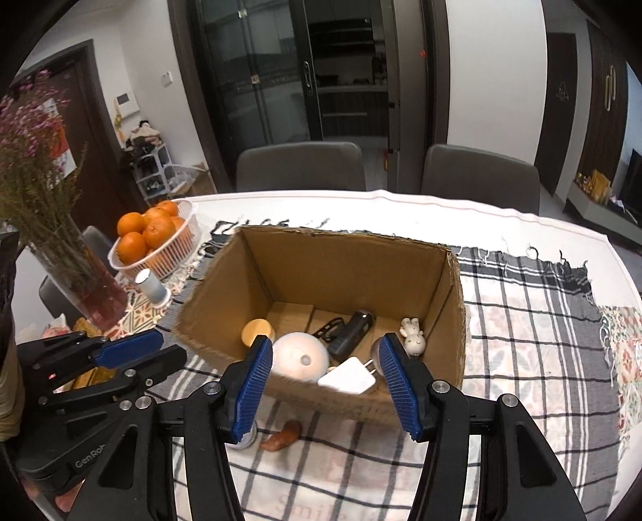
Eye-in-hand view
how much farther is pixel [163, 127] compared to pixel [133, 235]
91.0 cm
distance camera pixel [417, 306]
28.6 cm
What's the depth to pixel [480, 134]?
97.9 cm
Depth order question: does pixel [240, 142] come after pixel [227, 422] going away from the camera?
yes
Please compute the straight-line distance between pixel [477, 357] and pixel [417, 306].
12.1 cm
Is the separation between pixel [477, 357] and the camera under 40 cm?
yes
